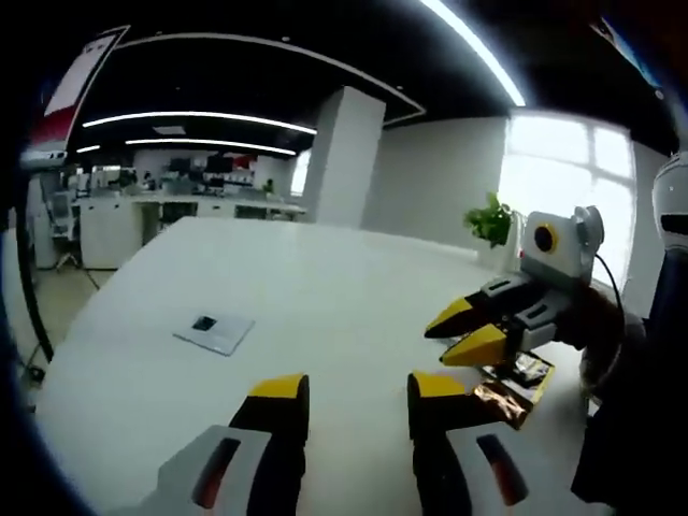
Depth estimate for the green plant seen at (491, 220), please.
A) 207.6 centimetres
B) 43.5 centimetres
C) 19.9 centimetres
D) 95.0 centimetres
D
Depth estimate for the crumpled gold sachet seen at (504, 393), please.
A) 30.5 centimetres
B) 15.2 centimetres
B
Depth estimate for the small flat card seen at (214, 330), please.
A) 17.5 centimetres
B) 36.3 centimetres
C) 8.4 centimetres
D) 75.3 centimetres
A
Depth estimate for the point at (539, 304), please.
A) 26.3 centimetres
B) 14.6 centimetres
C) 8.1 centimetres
B
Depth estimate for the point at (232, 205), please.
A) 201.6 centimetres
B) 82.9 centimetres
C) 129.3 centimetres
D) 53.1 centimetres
A
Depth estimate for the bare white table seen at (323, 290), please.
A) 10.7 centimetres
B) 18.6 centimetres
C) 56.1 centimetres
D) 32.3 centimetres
D
